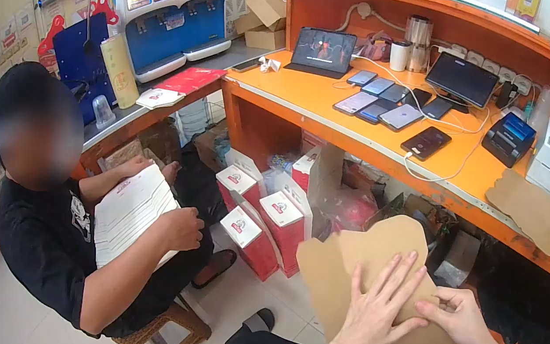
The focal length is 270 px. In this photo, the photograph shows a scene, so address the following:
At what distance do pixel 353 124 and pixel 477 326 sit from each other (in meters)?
0.628

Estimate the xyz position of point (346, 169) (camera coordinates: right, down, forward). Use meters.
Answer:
(0.423, -0.019, 1.565)

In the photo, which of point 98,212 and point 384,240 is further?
point 98,212

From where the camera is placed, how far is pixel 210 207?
60.50 inches

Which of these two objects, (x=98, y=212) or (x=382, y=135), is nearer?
(x=382, y=135)

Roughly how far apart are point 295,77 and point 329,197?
50.9 centimetres

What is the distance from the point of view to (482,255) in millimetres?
980

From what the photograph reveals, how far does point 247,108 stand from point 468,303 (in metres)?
1.249

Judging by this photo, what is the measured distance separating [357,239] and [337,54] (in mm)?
926

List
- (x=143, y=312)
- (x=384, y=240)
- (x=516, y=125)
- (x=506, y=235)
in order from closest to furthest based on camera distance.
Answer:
1. (x=384, y=240)
2. (x=506, y=235)
3. (x=516, y=125)
4. (x=143, y=312)

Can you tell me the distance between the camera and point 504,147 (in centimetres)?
58.0

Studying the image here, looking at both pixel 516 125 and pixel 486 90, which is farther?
pixel 486 90

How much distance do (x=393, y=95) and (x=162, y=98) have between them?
2.879 feet

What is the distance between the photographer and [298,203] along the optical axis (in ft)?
3.740

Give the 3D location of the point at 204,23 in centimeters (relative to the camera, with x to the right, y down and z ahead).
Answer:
(-43.2, -81.9, 131.4)

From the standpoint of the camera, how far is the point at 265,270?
126.1cm

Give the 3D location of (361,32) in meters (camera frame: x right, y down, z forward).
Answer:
(0.459, -0.829, 1.370)

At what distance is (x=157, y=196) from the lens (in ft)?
2.273

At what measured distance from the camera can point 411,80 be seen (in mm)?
1034

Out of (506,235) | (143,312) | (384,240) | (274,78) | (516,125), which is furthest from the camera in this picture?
(274,78)

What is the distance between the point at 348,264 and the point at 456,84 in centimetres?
85.2

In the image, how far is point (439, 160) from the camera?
0.607 m

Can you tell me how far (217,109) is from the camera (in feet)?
7.218
